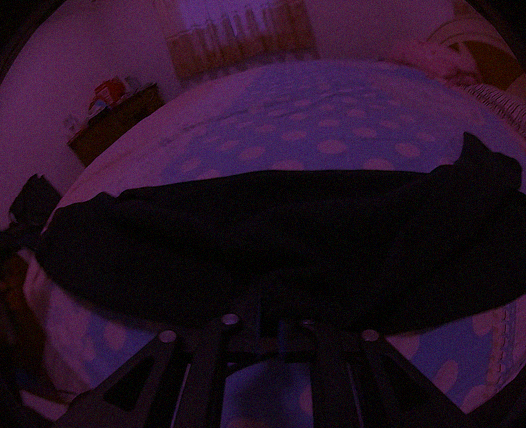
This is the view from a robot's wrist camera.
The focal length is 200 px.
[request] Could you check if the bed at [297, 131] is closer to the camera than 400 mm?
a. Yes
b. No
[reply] a
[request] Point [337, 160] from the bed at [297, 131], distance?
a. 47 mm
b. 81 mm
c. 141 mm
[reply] b
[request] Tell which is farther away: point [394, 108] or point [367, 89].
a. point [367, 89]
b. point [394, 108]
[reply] a
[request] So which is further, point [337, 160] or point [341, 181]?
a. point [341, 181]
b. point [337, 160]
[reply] b
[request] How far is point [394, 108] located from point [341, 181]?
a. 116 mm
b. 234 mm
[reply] b
